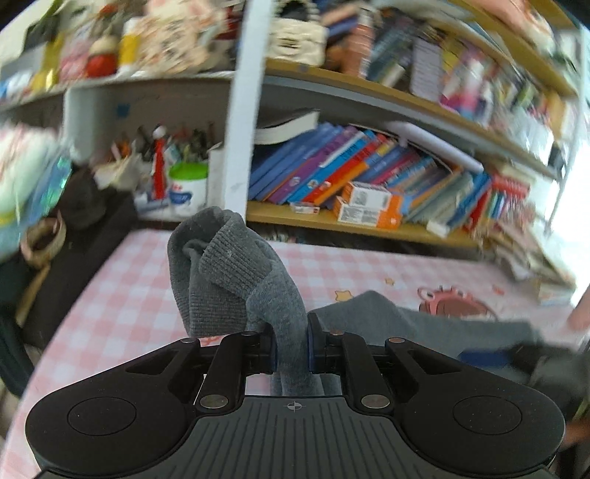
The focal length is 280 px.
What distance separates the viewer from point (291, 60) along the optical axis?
375mm

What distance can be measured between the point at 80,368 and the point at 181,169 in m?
0.426

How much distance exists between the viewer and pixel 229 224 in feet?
0.442

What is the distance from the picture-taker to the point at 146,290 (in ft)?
1.111

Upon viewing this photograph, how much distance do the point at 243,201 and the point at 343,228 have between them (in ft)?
0.672

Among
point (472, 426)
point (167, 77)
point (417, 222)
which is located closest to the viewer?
point (472, 426)

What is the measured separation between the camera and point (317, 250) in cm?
51.6

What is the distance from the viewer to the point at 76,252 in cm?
31.2

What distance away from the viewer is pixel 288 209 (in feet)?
1.855

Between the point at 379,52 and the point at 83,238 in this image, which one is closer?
the point at 83,238

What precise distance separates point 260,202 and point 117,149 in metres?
0.396

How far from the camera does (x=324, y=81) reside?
0.445 m

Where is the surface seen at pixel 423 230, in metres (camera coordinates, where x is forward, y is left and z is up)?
(0.609, -0.304, 0.059)

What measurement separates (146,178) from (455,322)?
0.689 m

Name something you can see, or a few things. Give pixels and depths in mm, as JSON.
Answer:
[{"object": "white post", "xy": [240, 111], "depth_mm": 393}, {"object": "green-lidded tub", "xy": [188, 184], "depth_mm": 502}, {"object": "bookshelf", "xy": [405, 233], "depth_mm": 576}, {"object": "grey knit garment", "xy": [236, 273], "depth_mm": 134}, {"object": "pink checked cloth", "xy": [129, 295], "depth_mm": 322}]

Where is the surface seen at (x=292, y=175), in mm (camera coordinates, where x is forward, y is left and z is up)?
(548, 6, 161)

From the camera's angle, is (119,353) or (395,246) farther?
(395,246)

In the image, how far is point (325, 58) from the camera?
41.9 centimetres
